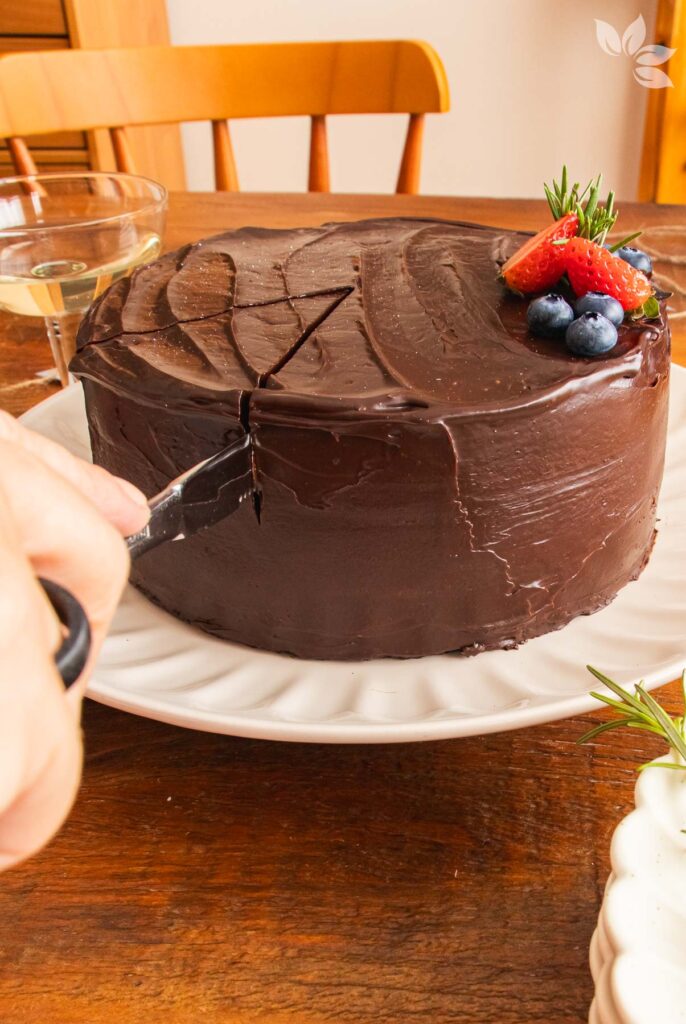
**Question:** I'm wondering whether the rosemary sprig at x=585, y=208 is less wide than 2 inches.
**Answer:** Yes.

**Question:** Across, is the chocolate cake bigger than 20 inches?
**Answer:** No.

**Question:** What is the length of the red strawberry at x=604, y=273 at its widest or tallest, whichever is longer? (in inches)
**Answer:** 1.4 inches.

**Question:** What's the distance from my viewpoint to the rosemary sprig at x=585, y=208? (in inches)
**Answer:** 22.4 inches.

